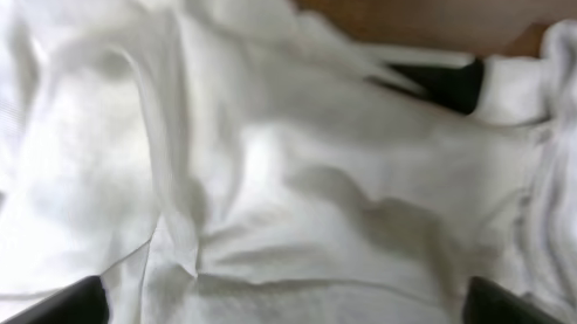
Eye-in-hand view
What's the camera depth reading for point (502, 5)?
1) 15.3 centimeters
2) 7.6 centimeters
1
In this image, is point (521, 110) over 10 centimeters away from the camera?
1) No
2) Yes
2
How far is point (228, 105) to point (385, 103)?
1) 6.0 centimeters
2) 4.0 centimeters
3) 9.0 centimeters
1
Quick one: depth of point (240, 297)?
1) 5.1 centimeters
2) 8.6 centimeters
3) 14.4 centimeters
3
